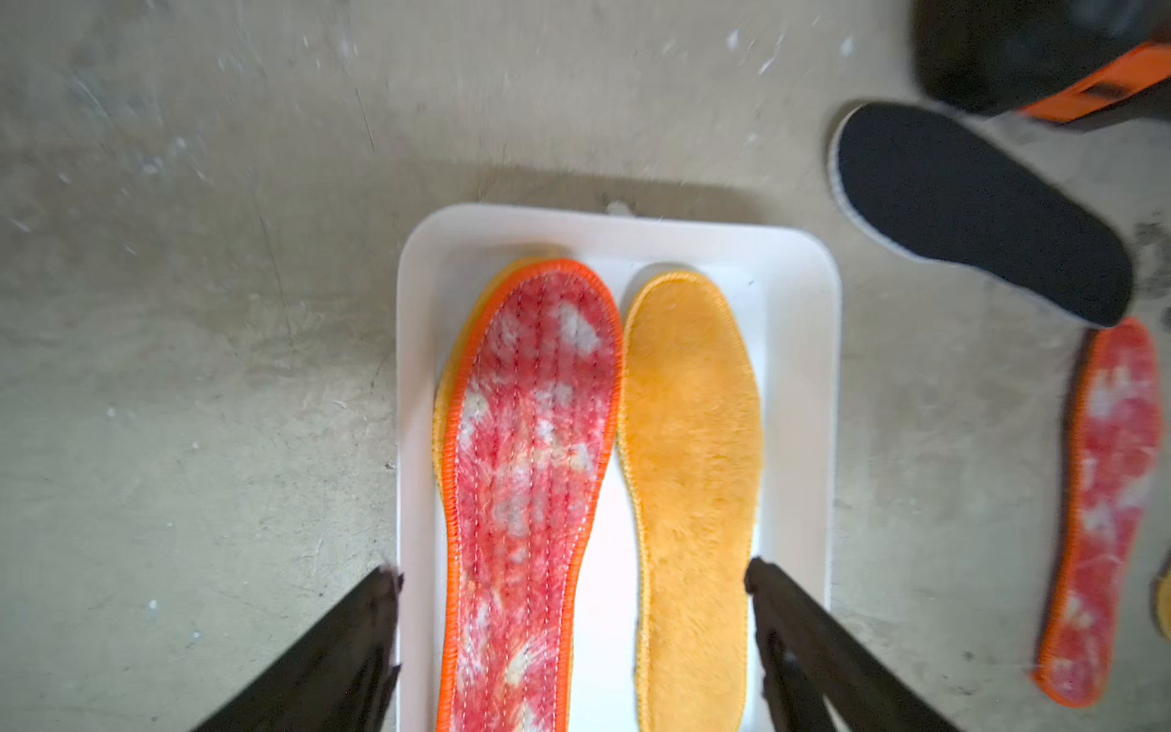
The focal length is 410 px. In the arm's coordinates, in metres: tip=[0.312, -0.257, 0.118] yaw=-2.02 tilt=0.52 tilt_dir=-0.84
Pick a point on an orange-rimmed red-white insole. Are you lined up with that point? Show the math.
Orange-rimmed red-white insole: pixel (531, 442)
Spot straight below the gripper: (541, 485)
Offset right in the picture ~ -0.004 m
Offset up in the picture ~ 0.017 m
Picture right, in the arm's axes = (cos(yaw), sin(yaw)) = (cos(-2.02), sin(-2.02)) = (-0.434, -0.901)
Picture up, in the arm's axes = (-sin(yaw), cos(yaw)) = (0.901, -0.434)
Move = offset right * picture right + offset up * picture up = -0.004 * (-0.434, -0.901) + 0.017 * (0.901, -0.434) = (0.017, -0.004) m
Goal = tip + move = (0.312, -0.257) + (0.017, -0.004) = (0.329, -0.261) m
Length of the move = sqrt(0.017**2 + (-0.004)**2) = 0.017 m
Lined up (within 0.02 m)? 0.017 < 0.02, so yes
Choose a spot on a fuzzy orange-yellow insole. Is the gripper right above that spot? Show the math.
Fuzzy orange-yellow insole: pixel (690, 442)
Spot straight below the gripper: (541, 485)
Offset right in the picture ~ 0.075 m
Offset up in the picture ~ 0.012 m
Picture right, in the arm's axes = (cos(yaw), sin(yaw)) = (cos(-2.02), sin(-2.02)) = (-0.434, -0.901)
Picture up, in the arm's axes = (-sin(yaw), cos(yaw)) = (0.901, -0.434)
Move = offset right * picture right + offset up * picture up = 0.075 * (-0.434, -0.901) + 0.012 * (0.901, -0.434) = (-0.022, -0.073) m
Goal = tip + move = (0.312, -0.257) + (-0.022, -0.073) = (0.290, -0.330) m
Length of the move = sqrt((-0.022)**2 + (-0.073)**2) = 0.076 m
Lined up (within 0.02 m)? 0.076 >= 0.02, so no
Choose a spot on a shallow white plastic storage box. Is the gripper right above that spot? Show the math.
Shallow white plastic storage box: pixel (801, 272)
Spot straight below the gripper: (541, 485)
Offset right in the picture ~ 0.122 m
Offset up in the picture ~ 0.089 m
Picture right, in the arm's axes = (cos(yaw), sin(yaw)) = (cos(-2.02), sin(-2.02)) = (-0.434, -0.901)
Picture up, in the arm's axes = (-sin(yaw), cos(yaw)) = (0.901, -0.434)
Move = offset right * picture right + offset up * picture up = 0.122 * (-0.434, -0.901) + 0.089 * (0.901, -0.434) = (0.027, -0.149) m
Goal = tip + move = (0.312, -0.257) + (0.027, -0.149) = (0.339, -0.406) m
Length of the move = sqrt(0.027**2 + (-0.149)**2) = 0.151 m
Lined up (within 0.02 m)? 0.151 >= 0.02, so no
